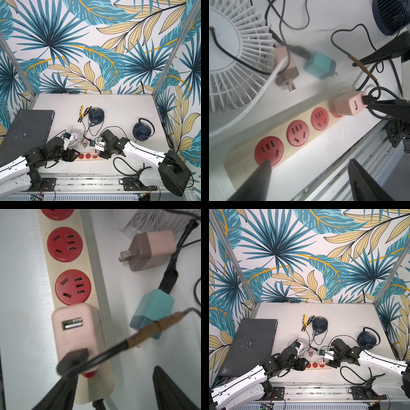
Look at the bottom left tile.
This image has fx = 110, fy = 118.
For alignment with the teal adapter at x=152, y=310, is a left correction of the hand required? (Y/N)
N
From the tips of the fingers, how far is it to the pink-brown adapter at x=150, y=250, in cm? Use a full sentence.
From the fingertips, the distance to the pink-brown adapter at x=150, y=250 comes to 11.7 centimetres.
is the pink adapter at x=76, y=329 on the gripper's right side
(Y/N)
N
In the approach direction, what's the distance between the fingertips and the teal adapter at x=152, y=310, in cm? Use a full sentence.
The along-axis distance from the fingertips to the teal adapter at x=152, y=310 works out to 4.3 centimetres.
